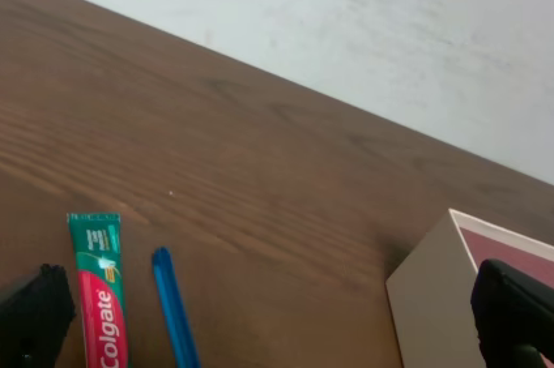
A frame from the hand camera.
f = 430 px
<question>Looking at the image, how far left or right of the fingertips is the green packet at 94,226?</question>
<answer>left 4.4 inches</answer>
<question>What's the approach-axis offset to the green packet at 94,226 from the fingertips?</question>
<answer>6.2 inches</answer>
